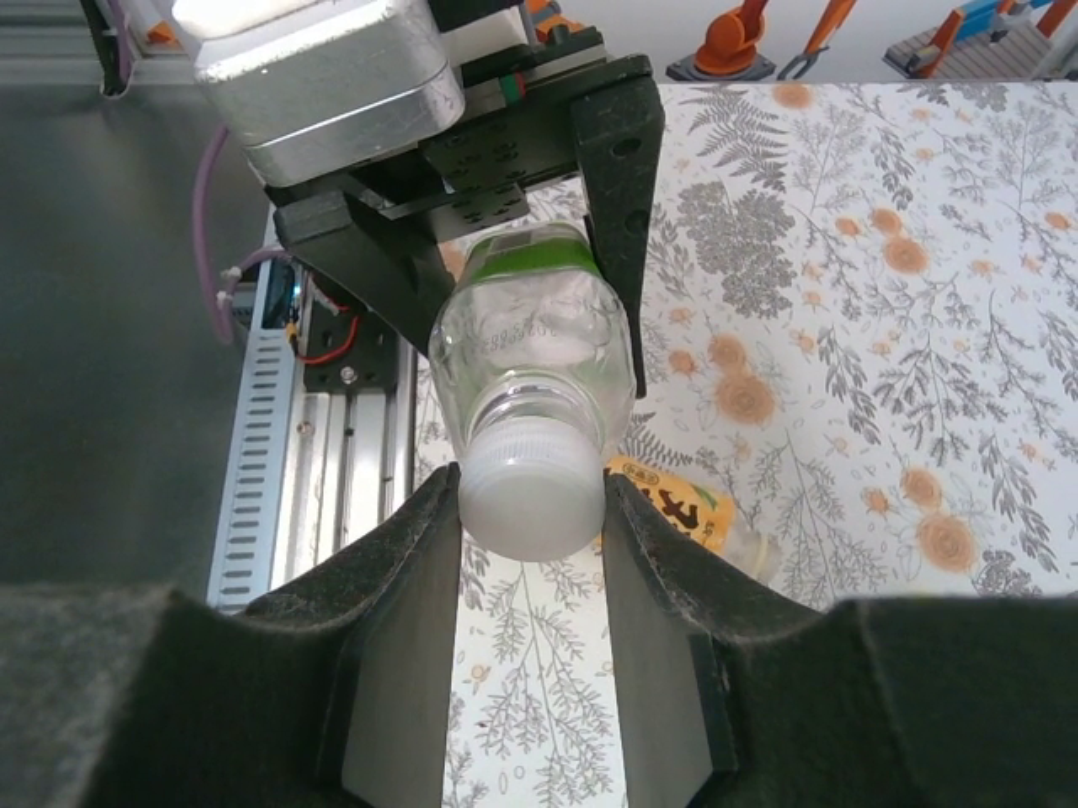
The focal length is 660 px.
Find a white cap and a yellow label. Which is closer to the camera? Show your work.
White cap: pixel (533, 497), depth ≈ 13.5 cm
Yellow label: pixel (701, 512), depth ≈ 41.0 cm
Compare the depths: 13.5 < 41.0
Closer: white cap
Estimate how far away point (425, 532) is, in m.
0.104
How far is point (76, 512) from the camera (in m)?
0.461
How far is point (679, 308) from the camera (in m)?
0.554
